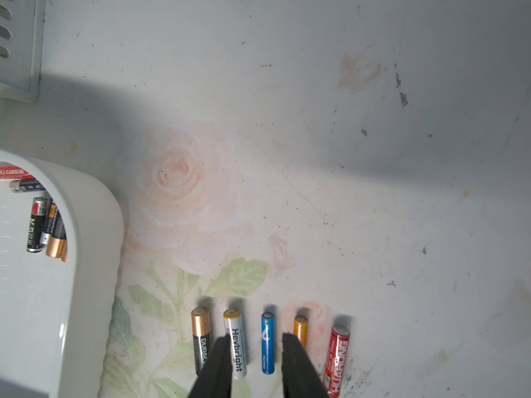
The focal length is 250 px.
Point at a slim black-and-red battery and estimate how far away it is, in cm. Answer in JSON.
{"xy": [38, 208], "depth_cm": 20.3}
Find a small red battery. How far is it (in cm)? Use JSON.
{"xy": [339, 332], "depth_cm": 18.5}
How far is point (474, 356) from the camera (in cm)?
18.5
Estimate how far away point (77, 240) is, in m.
0.142
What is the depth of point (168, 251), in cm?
20.4
